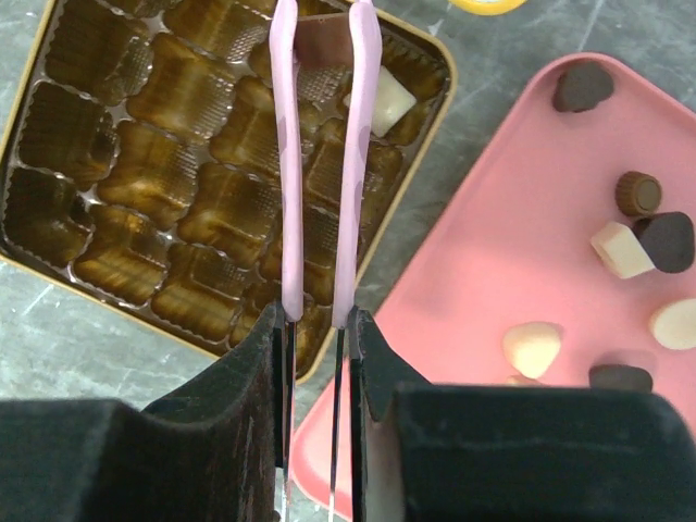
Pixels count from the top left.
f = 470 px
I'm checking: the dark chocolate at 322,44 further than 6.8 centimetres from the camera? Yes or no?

Yes

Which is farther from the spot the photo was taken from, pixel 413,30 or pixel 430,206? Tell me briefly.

Pixel 430,206 is further.

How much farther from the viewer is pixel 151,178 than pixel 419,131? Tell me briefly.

That's about 4.1 centimetres.

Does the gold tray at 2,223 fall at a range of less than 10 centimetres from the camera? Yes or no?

No

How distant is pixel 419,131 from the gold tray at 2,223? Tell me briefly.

Approximately 21.2 centimetres.

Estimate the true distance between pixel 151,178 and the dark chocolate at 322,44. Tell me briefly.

About 15.8 centimetres.

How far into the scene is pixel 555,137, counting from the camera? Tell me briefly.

Somewhere near 26.2 centimetres.

